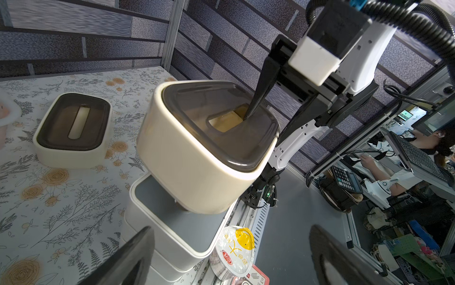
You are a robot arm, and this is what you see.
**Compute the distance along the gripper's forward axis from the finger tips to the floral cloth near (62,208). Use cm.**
17.3

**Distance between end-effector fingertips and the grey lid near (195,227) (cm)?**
11.9

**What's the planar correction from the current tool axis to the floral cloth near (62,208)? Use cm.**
34.4 to the left, 17.5 down

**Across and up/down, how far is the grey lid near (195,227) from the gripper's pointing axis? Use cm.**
4.2 to the left, 8.8 down

